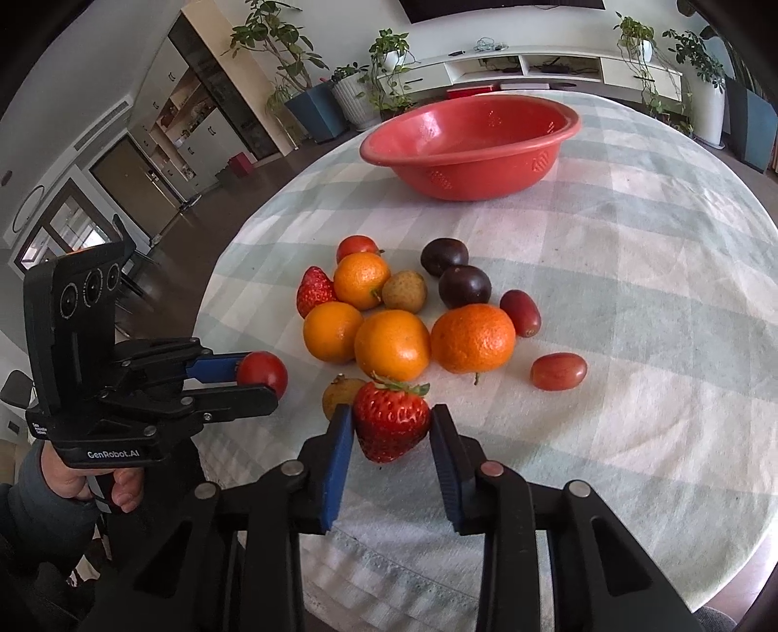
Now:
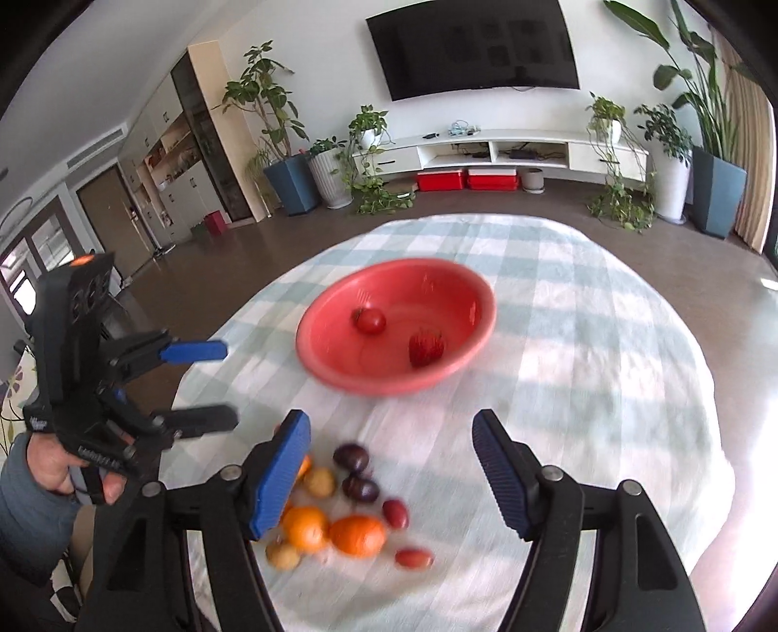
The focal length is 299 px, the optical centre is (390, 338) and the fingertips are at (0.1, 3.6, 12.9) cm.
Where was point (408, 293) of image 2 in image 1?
[473, 129]
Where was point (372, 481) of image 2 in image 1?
[480, 273]
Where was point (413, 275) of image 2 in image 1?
[476, 111]
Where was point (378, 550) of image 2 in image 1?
[507, 356]
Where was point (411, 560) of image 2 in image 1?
[556, 372]
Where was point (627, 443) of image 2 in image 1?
[736, 258]
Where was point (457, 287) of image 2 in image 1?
[528, 109]
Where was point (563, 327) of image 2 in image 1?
[641, 160]
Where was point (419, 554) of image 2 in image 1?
[566, 359]
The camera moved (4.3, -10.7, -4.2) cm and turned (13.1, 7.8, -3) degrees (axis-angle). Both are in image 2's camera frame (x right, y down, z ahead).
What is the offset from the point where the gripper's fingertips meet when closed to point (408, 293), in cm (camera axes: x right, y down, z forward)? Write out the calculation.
In image 1: (473, 129)
Lens distortion: too large to triangulate
Estimated depth ~ 35.6 cm
Right of the camera = (x - centre x) * depth / focal length = (408 - 390) * 35.6 / 299 = 2.1 cm
Down from the camera = (y - centre y) * depth / focal length = (293 - 338) * 35.6 / 299 = -5.4 cm
From the fingertips = (right, down, depth) - fingertips = (2.1, -5.4, 35.6) - (0.1, 3.6, 12.9) = (2.0, -9.0, 22.7) cm
Between the fingers? no
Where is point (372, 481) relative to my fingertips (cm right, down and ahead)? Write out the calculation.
In image 1: (480, 273)
Lens distortion: too large to triangulate
Estimated depth ~ 20.9 cm
Right of the camera ~ -1.4 cm
Down from the camera ~ 10.9 cm
From the fingertips = (right, down, depth) - fingertips = (-1.4, 10.9, 20.9) - (0.1, 3.6, 12.9) = (-1.5, 7.3, 8.0) cm
Between the fingers? no
